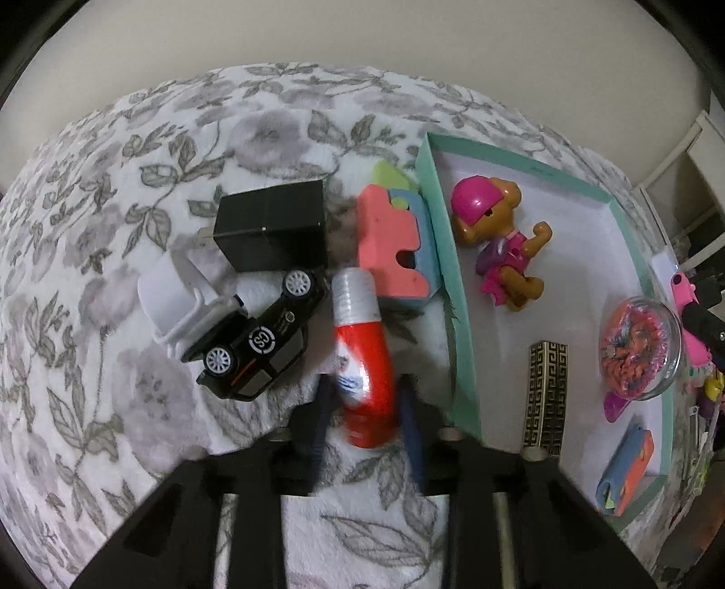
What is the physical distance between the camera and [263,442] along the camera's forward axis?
0.08 m

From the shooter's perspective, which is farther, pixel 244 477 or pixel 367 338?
pixel 367 338

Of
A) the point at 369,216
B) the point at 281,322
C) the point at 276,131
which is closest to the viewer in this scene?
the point at 281,322

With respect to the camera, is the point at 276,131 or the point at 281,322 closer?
the point at 281,322

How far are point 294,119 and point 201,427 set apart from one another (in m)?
0.23

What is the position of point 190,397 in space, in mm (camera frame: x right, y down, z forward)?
(-86, 44, 117)

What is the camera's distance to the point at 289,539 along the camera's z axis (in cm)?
9.9

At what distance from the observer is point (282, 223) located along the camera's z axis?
0.11 metres

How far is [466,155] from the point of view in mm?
175

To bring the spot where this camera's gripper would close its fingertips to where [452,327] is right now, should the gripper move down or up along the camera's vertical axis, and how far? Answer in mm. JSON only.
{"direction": "up", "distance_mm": 27}

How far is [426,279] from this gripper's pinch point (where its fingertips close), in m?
0.06

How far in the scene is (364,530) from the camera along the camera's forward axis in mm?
106

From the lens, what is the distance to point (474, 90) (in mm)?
262

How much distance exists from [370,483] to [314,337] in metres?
0.08

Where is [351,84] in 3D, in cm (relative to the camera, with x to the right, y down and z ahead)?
(-1.0, -24.2, 22.5)

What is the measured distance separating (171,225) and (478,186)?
193 millimetres

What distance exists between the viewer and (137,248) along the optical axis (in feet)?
0.46

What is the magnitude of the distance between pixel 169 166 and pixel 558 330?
1.045ft

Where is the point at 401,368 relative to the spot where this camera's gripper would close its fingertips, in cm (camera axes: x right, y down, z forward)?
(2.0, -0.6, 0.6)

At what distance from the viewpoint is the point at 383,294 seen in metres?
0.13

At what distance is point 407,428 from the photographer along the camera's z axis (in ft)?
0.29

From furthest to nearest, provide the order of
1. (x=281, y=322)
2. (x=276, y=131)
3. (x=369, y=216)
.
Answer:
(x=276, y=131)
(x=369, y=216)
(x=281, y=322)

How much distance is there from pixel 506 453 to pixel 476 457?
1.2 centimetres

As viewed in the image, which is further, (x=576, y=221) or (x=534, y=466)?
(x=576, y=221)

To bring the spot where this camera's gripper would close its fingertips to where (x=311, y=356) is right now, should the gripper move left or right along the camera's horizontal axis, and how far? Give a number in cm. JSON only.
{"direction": "left", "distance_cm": 2.4}

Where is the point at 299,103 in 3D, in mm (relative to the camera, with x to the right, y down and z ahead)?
(-58, -194, 203)
